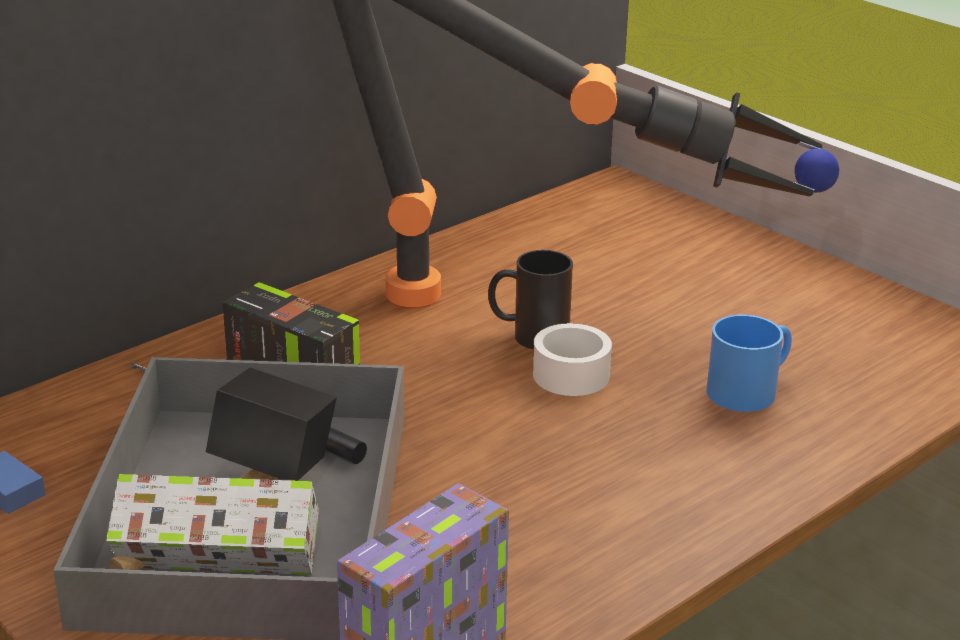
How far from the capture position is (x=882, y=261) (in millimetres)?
2160

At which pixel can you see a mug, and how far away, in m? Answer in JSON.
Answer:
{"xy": [746, 368], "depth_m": 1.825}

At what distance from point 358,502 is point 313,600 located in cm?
23.0

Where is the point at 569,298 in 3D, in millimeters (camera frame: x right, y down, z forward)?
(116, -28, 1963)

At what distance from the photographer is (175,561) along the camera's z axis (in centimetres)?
155.5

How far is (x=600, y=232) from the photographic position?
7.494 ft

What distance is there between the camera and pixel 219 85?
1.922m

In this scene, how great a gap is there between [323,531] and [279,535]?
0.395 feet

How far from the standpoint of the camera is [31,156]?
1.779m

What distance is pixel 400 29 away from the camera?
2.092 m

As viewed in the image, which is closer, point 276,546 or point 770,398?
point 276,546

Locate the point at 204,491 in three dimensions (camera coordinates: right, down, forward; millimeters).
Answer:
(-280, 174, 1543)

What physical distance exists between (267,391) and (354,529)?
177 millimetres

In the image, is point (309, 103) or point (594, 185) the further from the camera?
point (594, 185)

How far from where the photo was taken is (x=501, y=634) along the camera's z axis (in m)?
1.390

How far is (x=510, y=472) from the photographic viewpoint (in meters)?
1.737

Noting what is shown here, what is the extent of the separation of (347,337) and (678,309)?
48.8 cm

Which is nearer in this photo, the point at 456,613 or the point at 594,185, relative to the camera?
the point at 456,613
